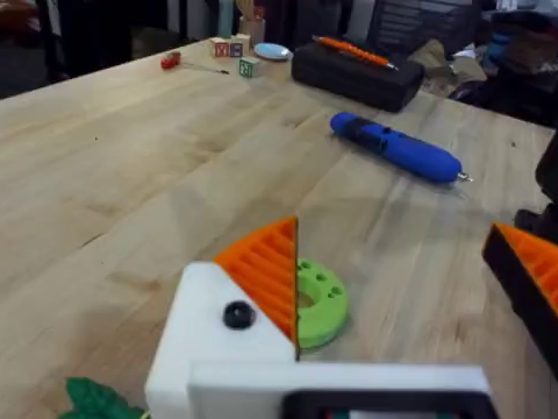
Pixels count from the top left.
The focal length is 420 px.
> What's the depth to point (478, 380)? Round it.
Around 4 inches.
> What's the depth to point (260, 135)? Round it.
Around 25 inches.
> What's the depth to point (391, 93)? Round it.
Around 30 inches.
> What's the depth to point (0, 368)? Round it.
Around 12 inches.
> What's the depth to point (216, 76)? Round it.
Around 32 inches.
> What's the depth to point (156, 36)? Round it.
Around 90 inches.
